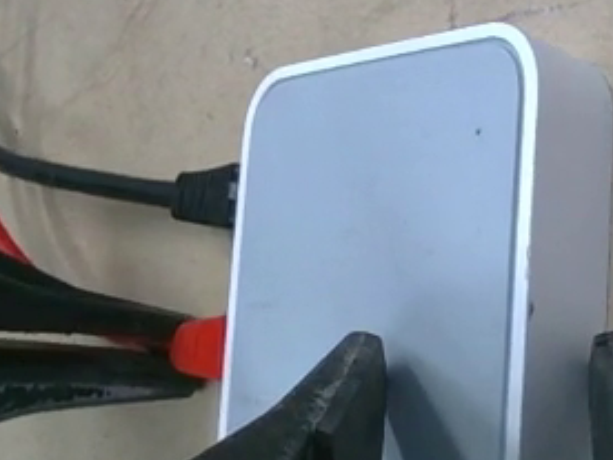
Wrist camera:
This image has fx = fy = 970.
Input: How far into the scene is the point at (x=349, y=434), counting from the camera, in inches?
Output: 4.6
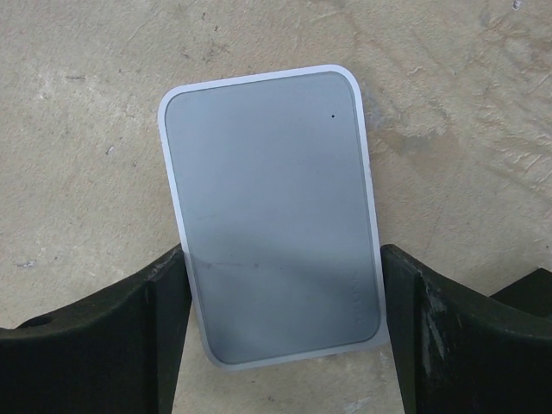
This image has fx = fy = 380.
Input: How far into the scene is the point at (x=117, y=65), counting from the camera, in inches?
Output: 5.7
